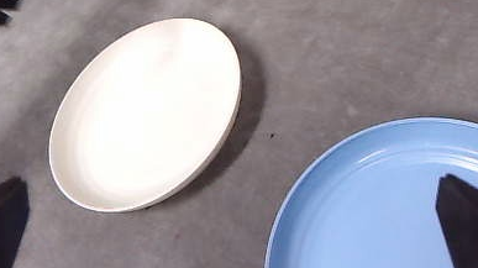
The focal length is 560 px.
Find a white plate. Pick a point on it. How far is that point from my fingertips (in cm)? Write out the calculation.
Where the fingertips would meet: pixel (236, 193), depth ≈ 12.3 cm
White plate: pixel (146, 115), depth ≈ 52.6 cm
Forward = object depth − fingertip depth = 52.6 − 12.3 = 40.3 cm
Right of the fingertips ≈ -8.2 cm
Down from the fingertips ≈ 2.3 cm
Distance = √(forward² + right² + down²) = √(40.3² + (-8.2)² + 2.3²) = 41.2 cm
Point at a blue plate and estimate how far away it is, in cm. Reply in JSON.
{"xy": [420, 240], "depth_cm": 35.6}
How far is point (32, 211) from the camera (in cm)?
52.0
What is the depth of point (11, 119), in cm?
61.1
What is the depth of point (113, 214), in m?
0.477
